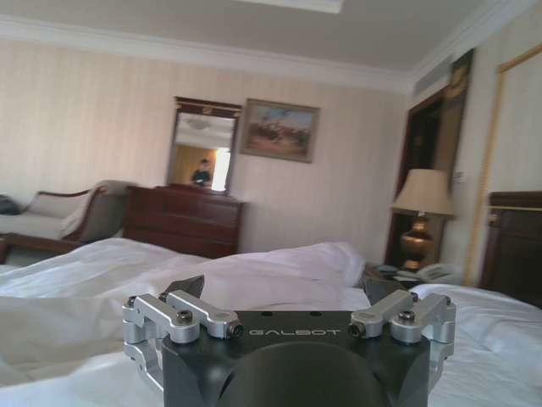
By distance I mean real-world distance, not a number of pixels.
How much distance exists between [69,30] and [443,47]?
365.1cm

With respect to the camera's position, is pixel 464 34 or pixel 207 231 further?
pixel 207 231

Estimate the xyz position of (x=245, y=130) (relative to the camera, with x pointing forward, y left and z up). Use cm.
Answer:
(345.2, 22.5, 79.1)

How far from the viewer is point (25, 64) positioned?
351.5cm

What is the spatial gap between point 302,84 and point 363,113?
27.33 inches

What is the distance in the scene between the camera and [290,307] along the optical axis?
30.77 inches

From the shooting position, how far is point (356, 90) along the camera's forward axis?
3.405m

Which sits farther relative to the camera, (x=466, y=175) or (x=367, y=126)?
(x=367, y=126)

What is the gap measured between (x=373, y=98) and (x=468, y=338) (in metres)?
2.756

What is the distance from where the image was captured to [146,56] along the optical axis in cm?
347.3

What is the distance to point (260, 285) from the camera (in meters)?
0.764

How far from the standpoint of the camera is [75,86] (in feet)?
11.503

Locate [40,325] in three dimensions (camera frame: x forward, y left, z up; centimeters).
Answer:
(45.2, 31.0, -16.3)

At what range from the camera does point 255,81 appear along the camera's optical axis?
3.443 m

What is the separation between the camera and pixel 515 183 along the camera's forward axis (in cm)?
169.0

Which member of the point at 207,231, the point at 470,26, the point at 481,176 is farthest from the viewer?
the point at 207,231

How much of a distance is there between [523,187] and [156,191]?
270.8 cm

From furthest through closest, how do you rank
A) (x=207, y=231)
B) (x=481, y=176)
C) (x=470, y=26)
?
(x=207, y=231) → (x=470, y=26) → (x=481, y=176)

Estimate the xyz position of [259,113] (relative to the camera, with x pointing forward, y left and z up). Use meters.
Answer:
(3.441, 0.075, 0.964)

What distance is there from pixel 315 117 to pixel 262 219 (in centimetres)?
118.3

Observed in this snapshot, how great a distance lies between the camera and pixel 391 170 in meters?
3.409

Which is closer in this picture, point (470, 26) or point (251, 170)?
point (470, 26)

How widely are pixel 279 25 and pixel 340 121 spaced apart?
1.112 m
